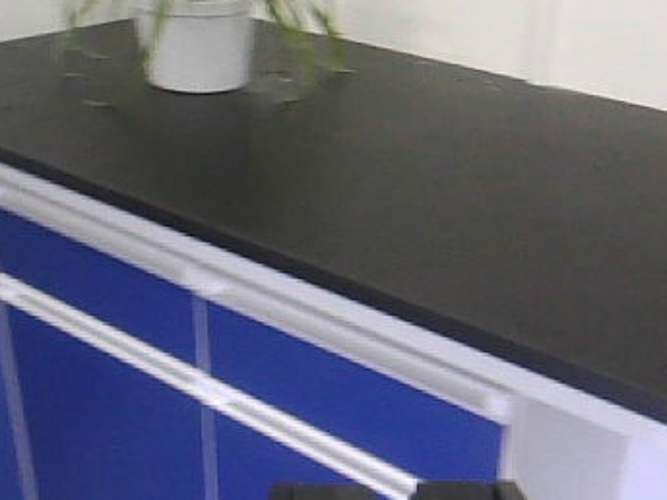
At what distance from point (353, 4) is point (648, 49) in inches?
20.13

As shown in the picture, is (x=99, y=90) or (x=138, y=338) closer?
(x=138, y=338)

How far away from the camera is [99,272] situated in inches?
44.79

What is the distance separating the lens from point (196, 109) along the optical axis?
4.180ft

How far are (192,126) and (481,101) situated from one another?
1.346ft

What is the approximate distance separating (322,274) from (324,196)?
0.556ft

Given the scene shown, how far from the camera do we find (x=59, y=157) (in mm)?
1104

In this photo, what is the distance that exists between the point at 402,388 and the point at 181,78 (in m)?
0.629

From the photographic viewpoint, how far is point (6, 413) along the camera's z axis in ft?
4.548

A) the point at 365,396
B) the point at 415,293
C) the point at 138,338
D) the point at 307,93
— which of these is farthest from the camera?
the point at 307,93

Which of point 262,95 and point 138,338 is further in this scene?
point 262,95

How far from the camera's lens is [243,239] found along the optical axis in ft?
3.021

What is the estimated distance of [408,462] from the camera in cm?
91.3

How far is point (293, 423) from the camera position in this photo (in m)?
1.006

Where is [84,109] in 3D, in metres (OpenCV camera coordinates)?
(-0.318, -0.179, 1.262)

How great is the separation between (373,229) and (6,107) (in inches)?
22.82

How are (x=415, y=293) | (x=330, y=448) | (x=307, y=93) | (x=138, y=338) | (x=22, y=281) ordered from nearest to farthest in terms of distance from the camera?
1. (x=415, y=293)
2. (x=330, y=448)
3. (x=138, y=338)
4. (x=22, y=281)
5. (x=307, y=93)

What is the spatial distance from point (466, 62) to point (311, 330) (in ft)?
2.392

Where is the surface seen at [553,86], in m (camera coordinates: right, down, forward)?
(0.331, -0.246, 1.431)

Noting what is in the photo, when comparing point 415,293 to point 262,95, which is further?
point 262,95

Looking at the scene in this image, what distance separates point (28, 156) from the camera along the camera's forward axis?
1111 millimetres

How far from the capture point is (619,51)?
1.355 metres

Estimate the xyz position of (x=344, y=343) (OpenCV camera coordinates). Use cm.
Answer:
(1.1, 9.0, 91.2)
